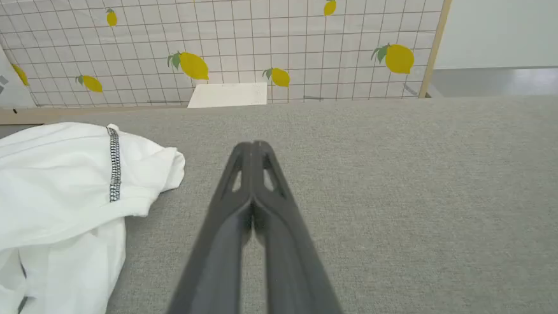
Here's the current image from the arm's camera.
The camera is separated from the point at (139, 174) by 26.2 centimetres.
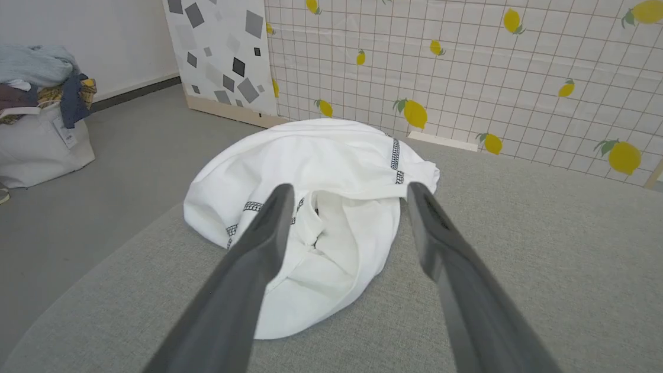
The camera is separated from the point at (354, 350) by 20.8 centimetres.
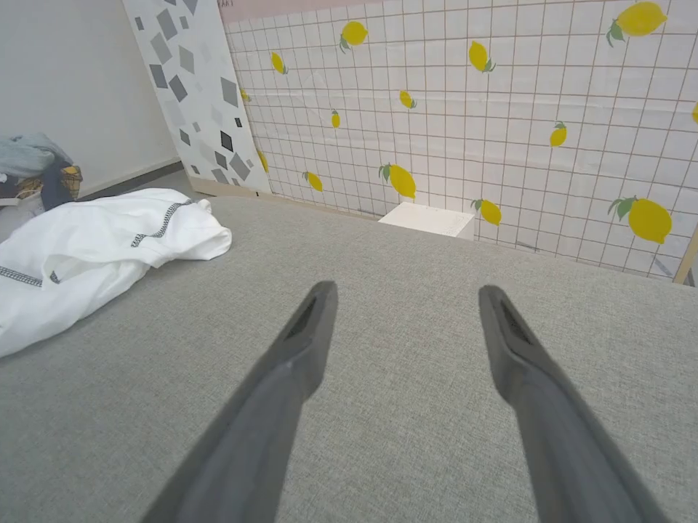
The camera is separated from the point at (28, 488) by 23.2 centimetres.
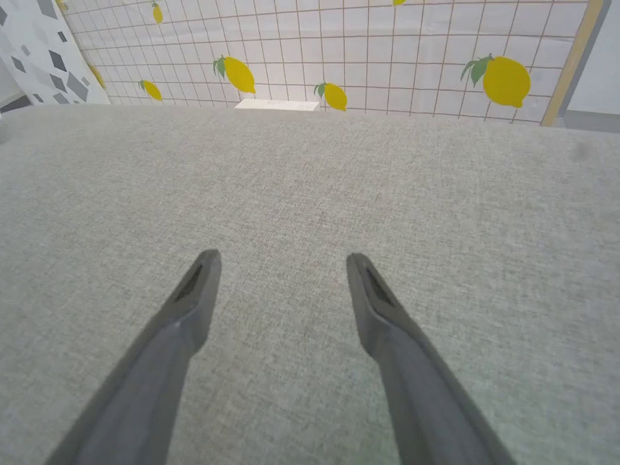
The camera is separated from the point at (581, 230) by 15.5 centimetres.
